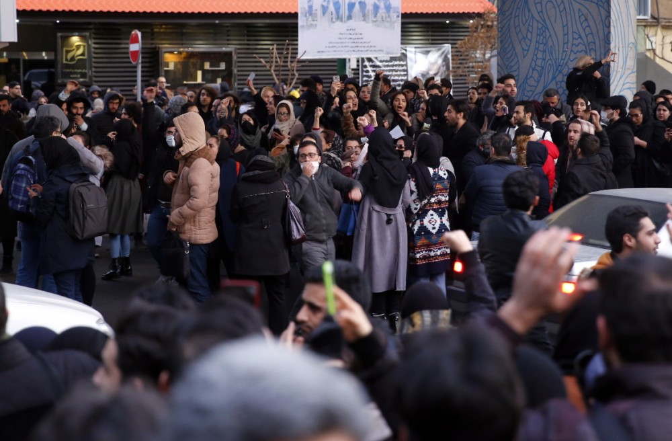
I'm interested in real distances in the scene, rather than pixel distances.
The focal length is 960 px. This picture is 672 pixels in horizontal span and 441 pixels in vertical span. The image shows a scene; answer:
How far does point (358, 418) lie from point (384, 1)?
14.3 metres

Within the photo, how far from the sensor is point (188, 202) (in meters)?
8.19

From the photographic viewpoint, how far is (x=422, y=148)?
8.73 m

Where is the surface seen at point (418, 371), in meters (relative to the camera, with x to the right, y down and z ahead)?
(0.17, 0.32, 2.01)

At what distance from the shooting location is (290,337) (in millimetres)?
3287

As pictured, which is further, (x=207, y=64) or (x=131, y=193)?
(x=207, y=64)

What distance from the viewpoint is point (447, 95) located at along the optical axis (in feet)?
47.5

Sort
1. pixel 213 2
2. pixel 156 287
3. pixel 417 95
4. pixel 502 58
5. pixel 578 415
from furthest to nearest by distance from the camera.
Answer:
pixel 213 2 > pixel 502 58 > pixel 417 95 > pixel 156 287 > pixel 578 415

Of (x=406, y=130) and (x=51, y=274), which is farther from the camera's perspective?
(x=406, y=130)

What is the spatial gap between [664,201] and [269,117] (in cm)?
696

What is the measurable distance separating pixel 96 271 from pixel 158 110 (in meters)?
2.88

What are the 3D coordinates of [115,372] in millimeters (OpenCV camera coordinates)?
(-604, 418, 2639)

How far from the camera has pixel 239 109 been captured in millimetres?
13523

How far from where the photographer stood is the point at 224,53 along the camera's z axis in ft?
93.3

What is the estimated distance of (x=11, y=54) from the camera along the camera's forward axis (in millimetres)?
28094

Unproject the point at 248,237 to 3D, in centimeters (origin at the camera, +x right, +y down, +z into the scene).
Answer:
(-72, 14, 788)

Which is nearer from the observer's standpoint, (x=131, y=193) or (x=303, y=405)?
(x=303, y=405)

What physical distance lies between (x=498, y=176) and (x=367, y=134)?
3032 millimetres

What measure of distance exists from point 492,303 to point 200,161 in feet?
15.8

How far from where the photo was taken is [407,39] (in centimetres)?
2917

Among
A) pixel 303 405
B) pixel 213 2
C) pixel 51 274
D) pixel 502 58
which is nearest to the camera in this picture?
pixel 303 405

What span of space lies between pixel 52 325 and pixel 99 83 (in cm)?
2268

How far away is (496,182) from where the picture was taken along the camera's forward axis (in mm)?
8508
